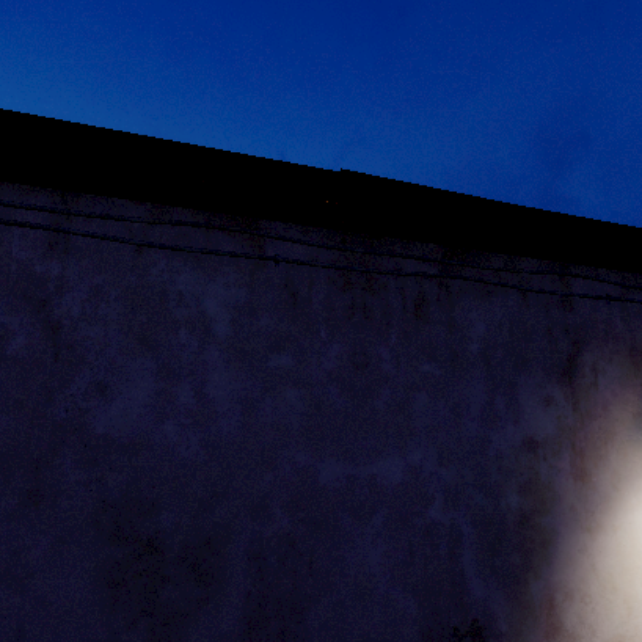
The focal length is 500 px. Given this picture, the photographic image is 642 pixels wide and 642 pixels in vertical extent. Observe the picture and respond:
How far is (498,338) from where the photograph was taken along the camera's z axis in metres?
2.66

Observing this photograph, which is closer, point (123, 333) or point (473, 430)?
point (123, 333)

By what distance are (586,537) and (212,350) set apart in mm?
2173

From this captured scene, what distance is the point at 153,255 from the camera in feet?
7.62

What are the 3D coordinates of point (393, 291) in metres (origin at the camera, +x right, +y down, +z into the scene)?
(0.38, -0.14, 2.57)

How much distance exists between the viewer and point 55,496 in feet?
6.45

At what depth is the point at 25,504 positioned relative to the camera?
1937 mm

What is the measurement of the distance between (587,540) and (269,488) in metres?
1.76

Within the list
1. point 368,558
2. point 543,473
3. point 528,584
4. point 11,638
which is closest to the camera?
point 11,638

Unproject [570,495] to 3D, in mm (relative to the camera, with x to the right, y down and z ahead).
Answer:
(1359, 948, 2507)

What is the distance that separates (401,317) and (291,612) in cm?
146

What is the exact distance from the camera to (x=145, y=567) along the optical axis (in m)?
1.96

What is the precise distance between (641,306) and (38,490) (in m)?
3.32

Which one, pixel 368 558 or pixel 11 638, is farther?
pixel 368 558

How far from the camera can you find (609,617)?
2.37 m

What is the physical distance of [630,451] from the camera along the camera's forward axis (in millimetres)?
2681

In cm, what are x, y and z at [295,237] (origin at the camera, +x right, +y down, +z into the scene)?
(-11, -38, 252)

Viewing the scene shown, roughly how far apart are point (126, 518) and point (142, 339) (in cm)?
73

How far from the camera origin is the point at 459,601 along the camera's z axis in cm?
221

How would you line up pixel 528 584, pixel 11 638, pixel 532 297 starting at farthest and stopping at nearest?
pixel 532 297
pixel 528 584
pixel 11 638

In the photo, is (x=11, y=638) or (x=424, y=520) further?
(x=424, y=520)

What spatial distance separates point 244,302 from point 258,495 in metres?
0.87

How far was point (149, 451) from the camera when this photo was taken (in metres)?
2.09
